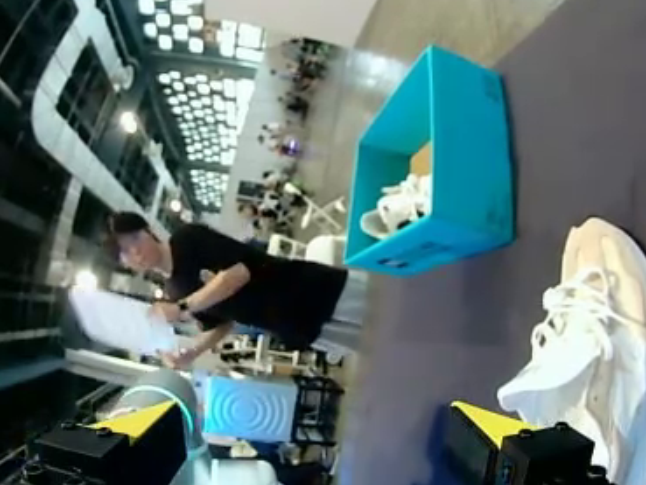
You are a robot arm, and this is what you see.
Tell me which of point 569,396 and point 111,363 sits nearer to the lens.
Point 569,396
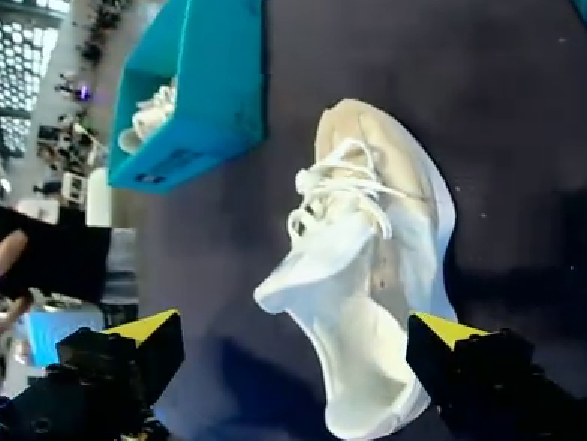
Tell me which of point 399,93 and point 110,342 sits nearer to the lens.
Point 110,342
